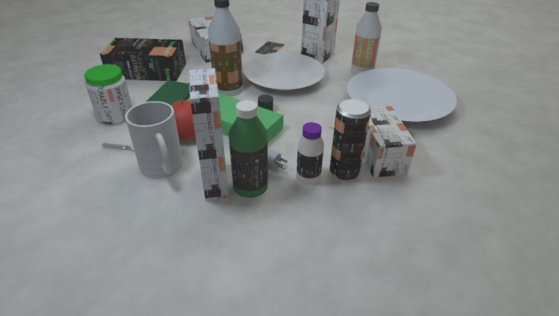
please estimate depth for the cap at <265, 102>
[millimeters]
814 millimeters
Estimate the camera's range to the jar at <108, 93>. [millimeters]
752 millimeters
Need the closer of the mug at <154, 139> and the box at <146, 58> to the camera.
the mug
